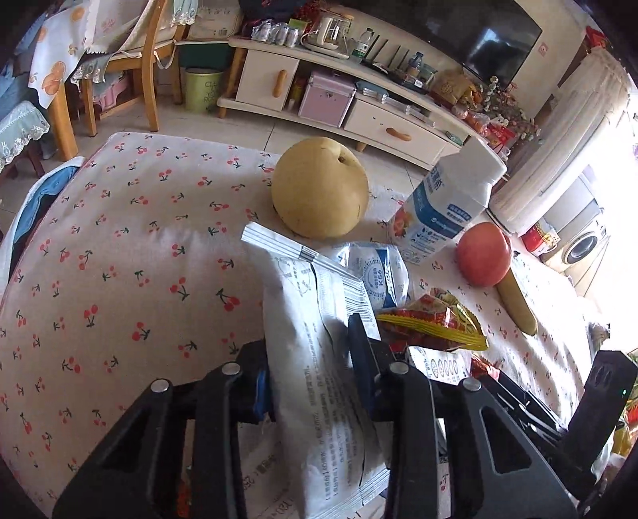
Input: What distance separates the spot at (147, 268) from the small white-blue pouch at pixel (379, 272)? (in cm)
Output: It's about 17.8 cm.
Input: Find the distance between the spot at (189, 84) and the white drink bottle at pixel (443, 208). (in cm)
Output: Looks like 136.9 cm.
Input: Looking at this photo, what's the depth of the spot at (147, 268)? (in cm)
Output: Somewhere near 15.0 cm.
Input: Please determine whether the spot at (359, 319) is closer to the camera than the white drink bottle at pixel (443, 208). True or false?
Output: True.
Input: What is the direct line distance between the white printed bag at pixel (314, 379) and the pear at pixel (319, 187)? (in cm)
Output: ~12.3 cm
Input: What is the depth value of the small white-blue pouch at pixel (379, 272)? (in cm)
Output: 18.8 cm or so.
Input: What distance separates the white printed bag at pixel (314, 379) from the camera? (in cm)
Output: Its depth is about 8.6 cm.
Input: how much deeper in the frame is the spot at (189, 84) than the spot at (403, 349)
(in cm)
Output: By about 72.9 cm.
